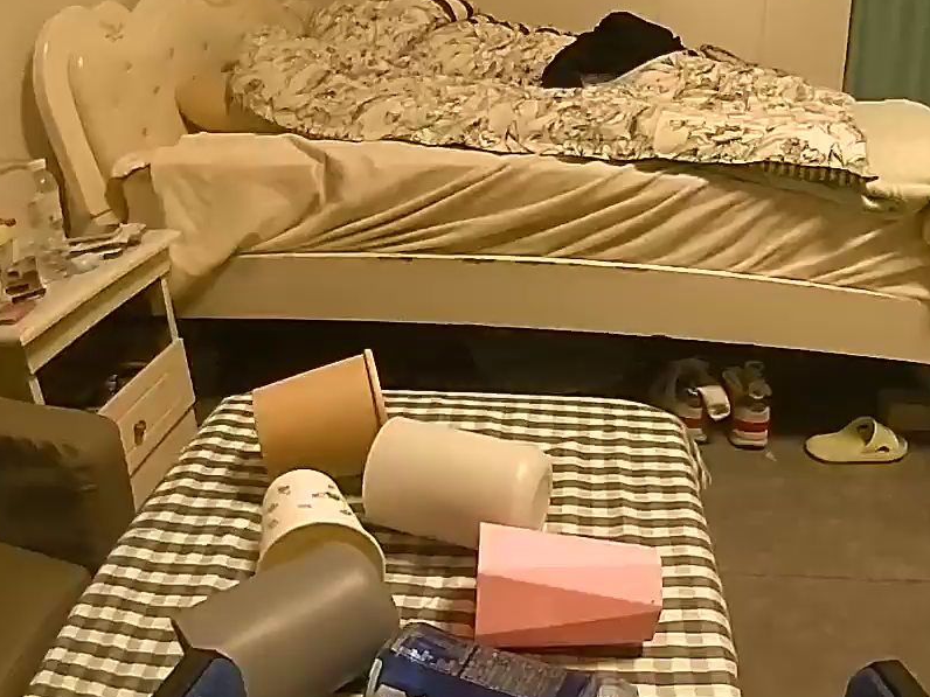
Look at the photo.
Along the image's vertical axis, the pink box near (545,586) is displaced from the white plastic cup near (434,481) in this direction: down.
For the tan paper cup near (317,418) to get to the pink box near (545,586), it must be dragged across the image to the right.
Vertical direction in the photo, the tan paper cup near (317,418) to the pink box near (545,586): down.
